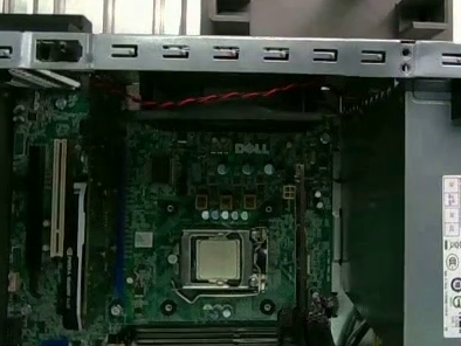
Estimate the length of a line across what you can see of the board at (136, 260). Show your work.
True size: about 24.1 cm
Opposite edges: (11, 253), (329, 271)
Size in pixels = sqrt((329 - 11)^2 + (271 - 253)^2) = 319 px
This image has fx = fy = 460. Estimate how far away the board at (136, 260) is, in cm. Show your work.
Depth = focal length * true size / size in pixels = 460 * 24.1 / 319 = 34.8 cm
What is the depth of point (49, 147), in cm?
34.8
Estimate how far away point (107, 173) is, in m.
0.311
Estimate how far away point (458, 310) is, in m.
0.221
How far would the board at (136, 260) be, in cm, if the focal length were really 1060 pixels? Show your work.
Depth = focal length * true size / size in pixels = 1060 * 24.1 / 319 = 80.1 cm
